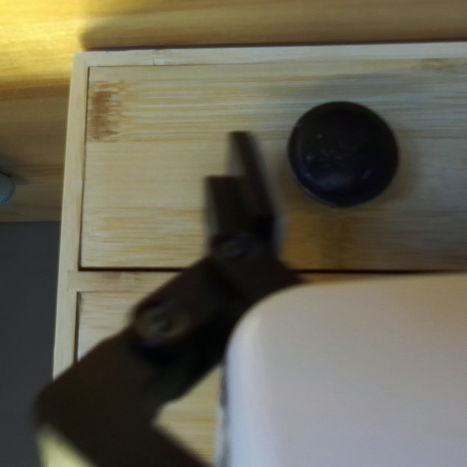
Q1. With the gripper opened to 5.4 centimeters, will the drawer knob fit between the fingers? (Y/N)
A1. Y

